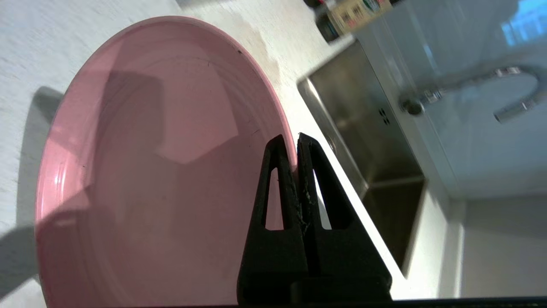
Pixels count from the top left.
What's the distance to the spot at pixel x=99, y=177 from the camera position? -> 0.206 m
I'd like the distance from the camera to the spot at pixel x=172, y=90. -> 0.175 m
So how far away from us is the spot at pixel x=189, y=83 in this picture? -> 0.168 m
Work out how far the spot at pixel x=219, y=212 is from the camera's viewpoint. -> 0.162 m
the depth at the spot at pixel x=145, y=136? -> 0.190 m
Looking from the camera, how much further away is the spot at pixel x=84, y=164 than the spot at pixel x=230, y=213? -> 0.046 m
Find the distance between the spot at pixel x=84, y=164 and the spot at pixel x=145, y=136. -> 0.057 m
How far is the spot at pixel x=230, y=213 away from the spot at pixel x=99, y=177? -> 0.117 m
